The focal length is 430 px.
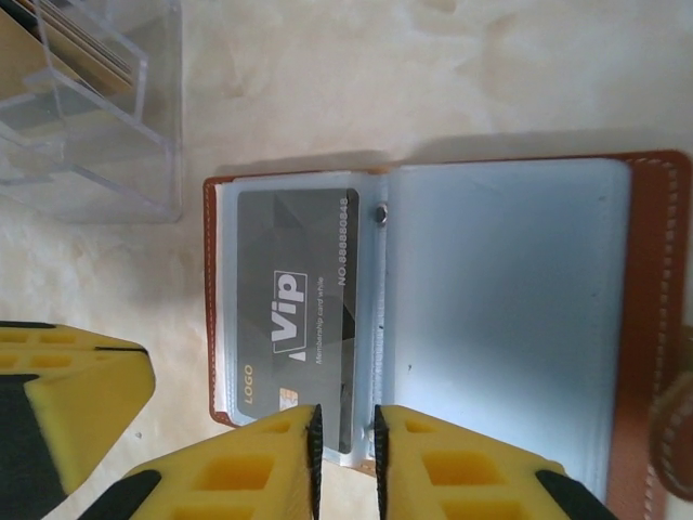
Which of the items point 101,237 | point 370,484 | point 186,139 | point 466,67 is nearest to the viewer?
point 466,67

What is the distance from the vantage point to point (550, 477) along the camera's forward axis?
62mm

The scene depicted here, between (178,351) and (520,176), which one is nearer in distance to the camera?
(520,176)

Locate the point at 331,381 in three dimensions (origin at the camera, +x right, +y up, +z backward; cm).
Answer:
(-0.5, -3.8, -13.9)

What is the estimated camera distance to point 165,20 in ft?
0.62

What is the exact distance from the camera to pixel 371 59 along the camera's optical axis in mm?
140

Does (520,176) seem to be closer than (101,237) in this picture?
Yes

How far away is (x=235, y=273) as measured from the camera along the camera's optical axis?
15.9 cm

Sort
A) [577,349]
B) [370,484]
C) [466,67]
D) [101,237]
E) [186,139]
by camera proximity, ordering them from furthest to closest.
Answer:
[101,237] > [186,139] > [370,484] > [466,67] > [577,349]

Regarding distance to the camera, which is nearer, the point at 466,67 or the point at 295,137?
the point at 466,67

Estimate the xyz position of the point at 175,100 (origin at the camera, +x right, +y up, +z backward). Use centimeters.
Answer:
(-7.6, 7.3, -18.9)

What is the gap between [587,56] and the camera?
0.354 feet

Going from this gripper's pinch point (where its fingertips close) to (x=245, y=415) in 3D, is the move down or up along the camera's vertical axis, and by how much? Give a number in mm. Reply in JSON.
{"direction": "down", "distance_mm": 22}

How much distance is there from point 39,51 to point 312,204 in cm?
11.9

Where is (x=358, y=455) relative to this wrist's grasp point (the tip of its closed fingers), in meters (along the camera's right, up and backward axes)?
(0.003, -0.026, -0.042)

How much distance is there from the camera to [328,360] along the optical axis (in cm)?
13.9

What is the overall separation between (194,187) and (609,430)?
174 mm

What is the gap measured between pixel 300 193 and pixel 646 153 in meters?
0.10

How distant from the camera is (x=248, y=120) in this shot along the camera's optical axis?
0.17 metres

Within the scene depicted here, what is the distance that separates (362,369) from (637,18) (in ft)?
0.38

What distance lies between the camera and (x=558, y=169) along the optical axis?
10.3cm

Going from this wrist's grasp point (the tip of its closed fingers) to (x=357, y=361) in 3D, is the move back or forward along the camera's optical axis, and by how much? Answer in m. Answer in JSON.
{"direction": "forward", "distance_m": 0.040}

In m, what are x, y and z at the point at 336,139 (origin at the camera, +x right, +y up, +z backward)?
(-0.004, 0.044, -0.148)

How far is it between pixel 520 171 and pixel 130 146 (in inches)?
7.14

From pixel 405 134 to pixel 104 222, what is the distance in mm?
176

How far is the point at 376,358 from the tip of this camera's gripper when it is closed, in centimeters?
3.8

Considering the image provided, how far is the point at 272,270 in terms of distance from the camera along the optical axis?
0.15 m
